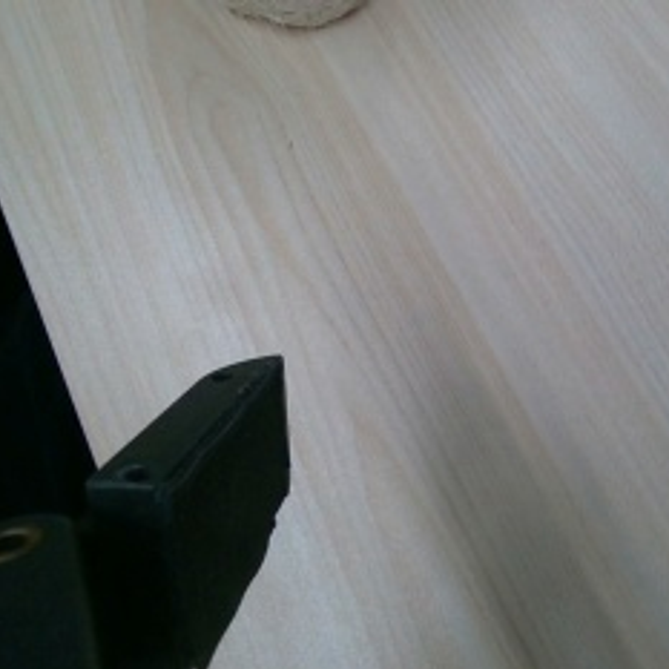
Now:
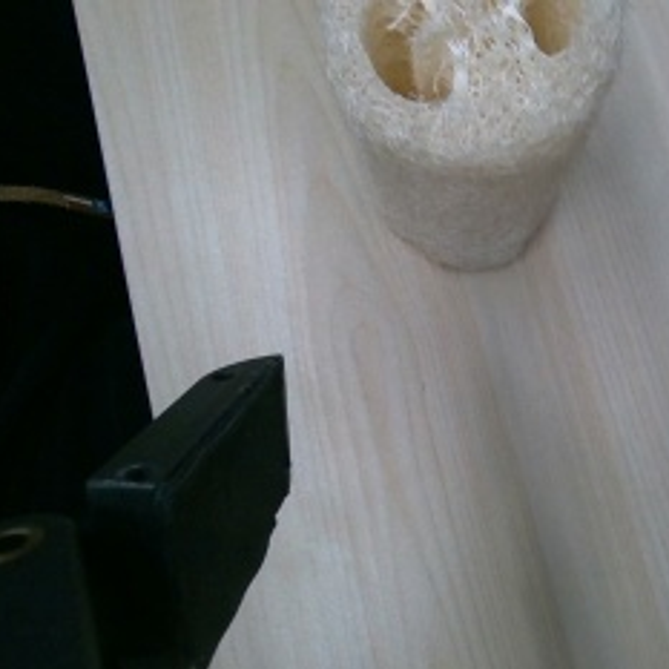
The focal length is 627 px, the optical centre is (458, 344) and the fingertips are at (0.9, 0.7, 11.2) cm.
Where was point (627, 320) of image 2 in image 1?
[484, 34]
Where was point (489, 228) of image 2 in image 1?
out of view
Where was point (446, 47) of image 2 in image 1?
out of view
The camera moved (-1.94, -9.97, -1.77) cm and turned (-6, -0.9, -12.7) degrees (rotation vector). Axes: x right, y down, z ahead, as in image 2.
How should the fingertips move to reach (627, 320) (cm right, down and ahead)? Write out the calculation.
Same point in image 1: (484, 34)
Lens distortion: small
With the camera's turn undone = (484, 34) rotated by (6, 0.9, 12.7) degrees = (575, -37)
Shift in y = -37 − 320 = -357 px
Pixels from centre = -37 − 344 = -381 px
Depth = (focal length × move down − pixels from centre × move ahead) ÷ shift = (627 × (-9.97) − (-381) × (-1.77)) ÷ (-357) = (-6251.19 − 674.37) ÷ (-357) = -6925.56 ÷ (-357) = 19.4 cm
Right of the camera = (x − centre x) × depth ÷ focal length = (627 − 458) × 19.4 ÷ 627 = 5.2 cm
Down from the camera = (y − centre y) × depth ÷ focal length = (320 − 344) × 19.4 ÷ 627 = -0.7 cm
Offset = (right, down, depth) − fingertips = (5.2, -0.7, 19.4) − (0.9, 0.7, 11.2) = (4.3, -1.4, 8.2) cm
Between the fingers? no
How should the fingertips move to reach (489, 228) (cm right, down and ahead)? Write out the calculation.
Same point in image 1: out of view, so can't triangulate
Estimated depth ≈ 16.4 cm
Right of the camera = (x − centre x) × depth ÷ focal length = (489 − 458) × 16.4 ÷ 627 = 0.8 cm
Down from the camera = (y − centre y) × depth ÷ focal length = (228 − 344) × 16.4 ÷ 627 = -3.0 cm
Offset = (right, down, depth) − fingertips = (0.8, -3.0, 16.4) − (0.9, 0.7, 11.2) = (-0.1, -3.7, 5.2) cm
Between the fingers? no
